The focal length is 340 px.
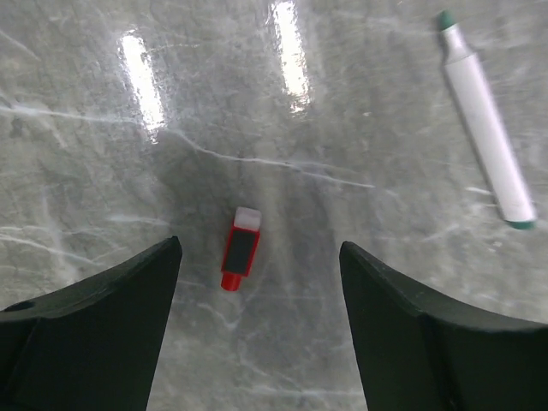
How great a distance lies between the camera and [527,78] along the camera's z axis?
0.152 metres

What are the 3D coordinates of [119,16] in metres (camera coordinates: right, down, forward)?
(-0.060, -0.074, 0.129)

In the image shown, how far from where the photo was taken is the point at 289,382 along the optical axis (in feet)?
0.638

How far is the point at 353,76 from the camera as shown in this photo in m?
0.144

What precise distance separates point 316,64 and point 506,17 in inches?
3.34

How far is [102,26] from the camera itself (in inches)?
5.09

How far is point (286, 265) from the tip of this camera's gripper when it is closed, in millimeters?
27

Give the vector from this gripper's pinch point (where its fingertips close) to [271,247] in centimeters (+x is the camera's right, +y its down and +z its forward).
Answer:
(0.5, 0.2, 1.7)

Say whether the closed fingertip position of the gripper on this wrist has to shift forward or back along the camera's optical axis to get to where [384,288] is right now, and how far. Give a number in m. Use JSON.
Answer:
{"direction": "back", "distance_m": 0.059}

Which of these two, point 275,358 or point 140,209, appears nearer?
point 140,209

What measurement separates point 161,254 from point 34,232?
74 mm

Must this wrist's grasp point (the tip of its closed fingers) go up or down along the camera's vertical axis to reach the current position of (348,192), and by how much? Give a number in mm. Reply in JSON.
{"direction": "up", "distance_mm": 25}

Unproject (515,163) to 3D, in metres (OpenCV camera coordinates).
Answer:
(0.114, -0.021, 0.156)

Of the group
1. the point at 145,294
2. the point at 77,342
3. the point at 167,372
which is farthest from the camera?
the point at 167,372

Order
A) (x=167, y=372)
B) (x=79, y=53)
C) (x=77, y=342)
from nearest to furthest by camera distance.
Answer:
(x=77, y=342)
(x=79, y=53)
(x=167, y=372)

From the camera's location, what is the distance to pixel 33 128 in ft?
0.454

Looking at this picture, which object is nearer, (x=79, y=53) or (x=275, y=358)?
(x=79, y=53)

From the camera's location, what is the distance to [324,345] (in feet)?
0.619

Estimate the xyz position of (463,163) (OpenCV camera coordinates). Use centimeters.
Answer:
(9.3, -2.2, 16.2)

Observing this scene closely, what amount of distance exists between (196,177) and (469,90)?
5.01 inches

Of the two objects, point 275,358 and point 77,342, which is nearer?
point 77,342

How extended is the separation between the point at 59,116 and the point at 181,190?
58 mm

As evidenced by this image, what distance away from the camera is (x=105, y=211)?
0.500 feet

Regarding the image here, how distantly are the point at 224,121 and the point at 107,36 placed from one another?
5.5 cm

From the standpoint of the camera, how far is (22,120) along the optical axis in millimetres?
137

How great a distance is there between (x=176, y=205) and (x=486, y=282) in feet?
0.567

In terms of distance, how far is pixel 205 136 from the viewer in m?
0.146
